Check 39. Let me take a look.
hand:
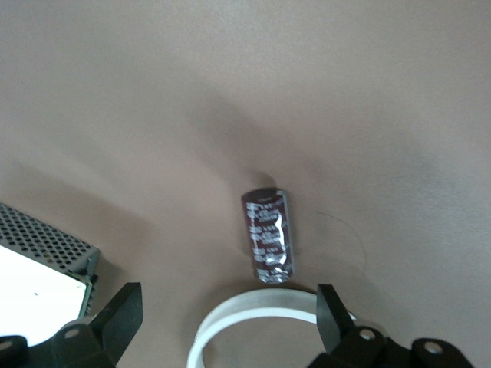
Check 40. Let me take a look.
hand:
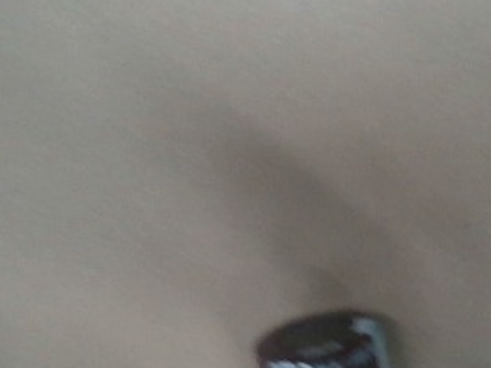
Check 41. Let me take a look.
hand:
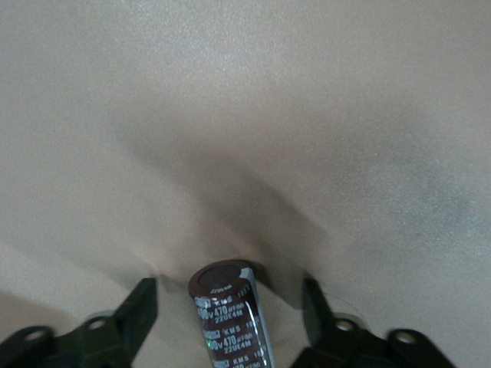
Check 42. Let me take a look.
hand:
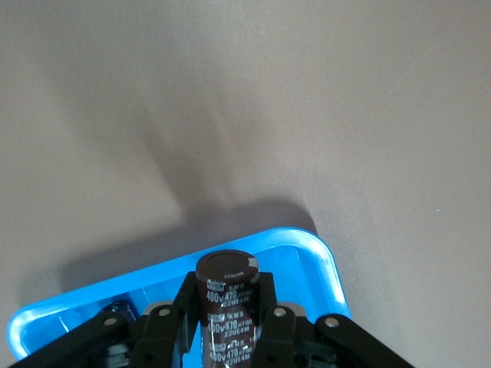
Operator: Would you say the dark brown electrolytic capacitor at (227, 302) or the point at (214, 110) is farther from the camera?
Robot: point at (214, 110)
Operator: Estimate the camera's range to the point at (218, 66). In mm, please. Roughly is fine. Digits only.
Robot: 202
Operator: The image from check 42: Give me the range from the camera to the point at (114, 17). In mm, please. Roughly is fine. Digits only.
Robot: 193
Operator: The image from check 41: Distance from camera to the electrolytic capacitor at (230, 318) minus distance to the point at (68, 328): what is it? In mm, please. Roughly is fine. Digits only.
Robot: -41
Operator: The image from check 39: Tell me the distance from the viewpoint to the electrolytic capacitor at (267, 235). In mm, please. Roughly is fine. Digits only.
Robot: 197
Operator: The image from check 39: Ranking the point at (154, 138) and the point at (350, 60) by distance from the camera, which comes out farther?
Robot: point at (154, 138)
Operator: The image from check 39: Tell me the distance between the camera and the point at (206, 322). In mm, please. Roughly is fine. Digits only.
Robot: 248
